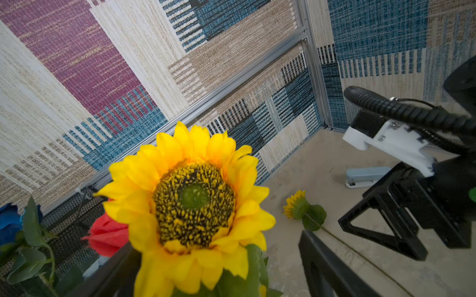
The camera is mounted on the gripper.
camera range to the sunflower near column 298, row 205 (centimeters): 48.2
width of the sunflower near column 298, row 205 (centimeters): 7.1
